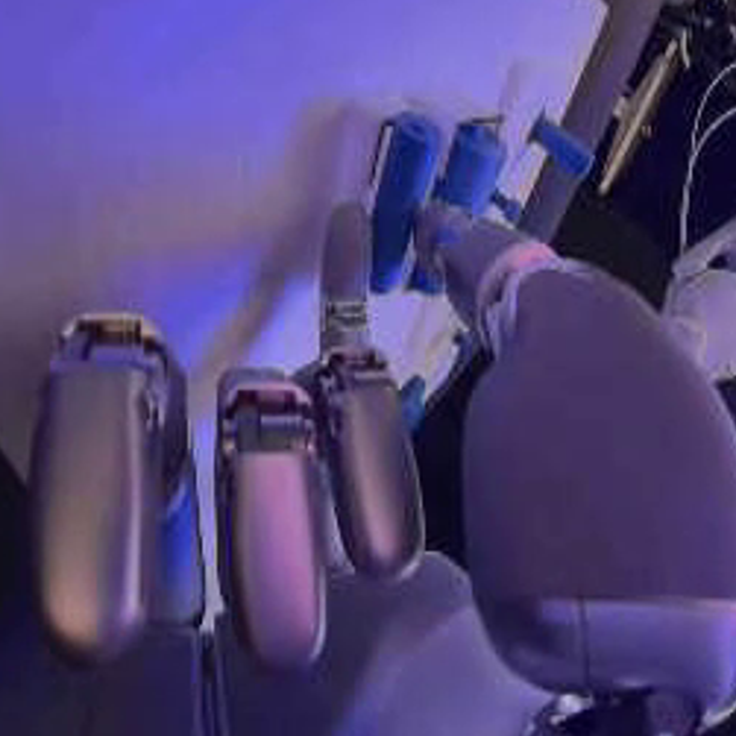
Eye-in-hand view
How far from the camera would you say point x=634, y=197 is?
Around 189.8 cm.
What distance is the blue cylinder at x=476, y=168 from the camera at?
Somewhere near 13.1 cm.
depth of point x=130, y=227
7.6 cm or so.
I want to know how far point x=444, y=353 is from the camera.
The camera is 37.9 cm from point x=444, y=353.
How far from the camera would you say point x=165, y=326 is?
About 10.0 cm.
